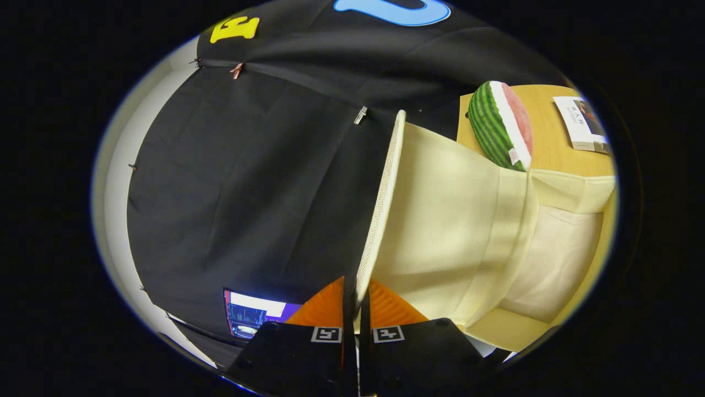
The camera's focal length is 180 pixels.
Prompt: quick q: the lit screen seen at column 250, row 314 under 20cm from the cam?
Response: no

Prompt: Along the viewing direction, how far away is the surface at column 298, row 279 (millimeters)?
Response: The depth is 755mm.

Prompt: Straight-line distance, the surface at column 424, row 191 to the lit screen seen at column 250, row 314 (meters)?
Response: It comes to 0.822m.

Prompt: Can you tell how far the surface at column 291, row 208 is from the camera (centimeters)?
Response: 72.3cm from the camera.

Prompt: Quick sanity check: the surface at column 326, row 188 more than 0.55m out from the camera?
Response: yes

